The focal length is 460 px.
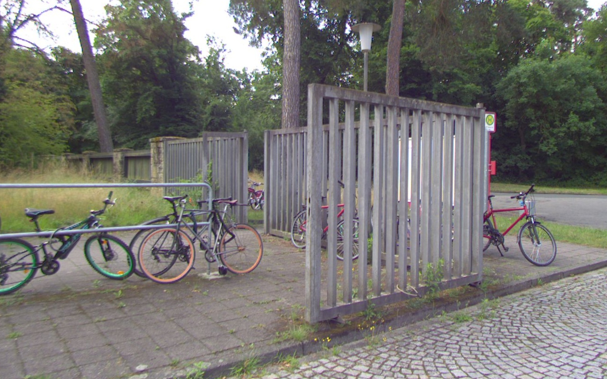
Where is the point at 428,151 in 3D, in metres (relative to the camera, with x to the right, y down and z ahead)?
(1.42, -0.41, 5.17)

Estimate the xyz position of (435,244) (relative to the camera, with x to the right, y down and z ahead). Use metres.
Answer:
(1.80, 0.72, 6.26)

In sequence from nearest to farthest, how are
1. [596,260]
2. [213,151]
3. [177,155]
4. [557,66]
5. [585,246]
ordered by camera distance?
1. [596,260]
2. [585,246]
3. [213,151]
4. [177,155]
5. [557,66]

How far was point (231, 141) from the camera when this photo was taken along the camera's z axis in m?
11.2

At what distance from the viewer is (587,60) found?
38.9 meters

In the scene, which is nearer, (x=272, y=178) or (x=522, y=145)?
(x=272, y=178)

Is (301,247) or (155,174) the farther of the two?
(155,174)

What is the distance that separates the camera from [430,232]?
517 cm

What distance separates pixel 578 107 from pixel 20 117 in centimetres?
3860

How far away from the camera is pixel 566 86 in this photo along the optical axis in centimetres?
3565

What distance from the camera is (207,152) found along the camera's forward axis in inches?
411

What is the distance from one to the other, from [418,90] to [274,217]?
3056 cm

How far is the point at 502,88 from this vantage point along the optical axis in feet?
124

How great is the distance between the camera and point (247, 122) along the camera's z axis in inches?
1862

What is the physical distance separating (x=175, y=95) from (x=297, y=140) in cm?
4123

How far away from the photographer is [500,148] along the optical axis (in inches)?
1734

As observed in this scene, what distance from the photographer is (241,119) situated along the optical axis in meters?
47.5

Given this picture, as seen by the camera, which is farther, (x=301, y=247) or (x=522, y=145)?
(x=522, y=145)

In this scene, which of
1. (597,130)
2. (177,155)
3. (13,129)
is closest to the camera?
(177,155)

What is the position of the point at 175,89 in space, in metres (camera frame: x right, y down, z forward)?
(-12.93, -9.83, 47.50)

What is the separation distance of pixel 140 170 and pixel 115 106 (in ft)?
103

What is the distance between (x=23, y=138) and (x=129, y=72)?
24971mm

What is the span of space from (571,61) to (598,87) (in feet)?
25.8
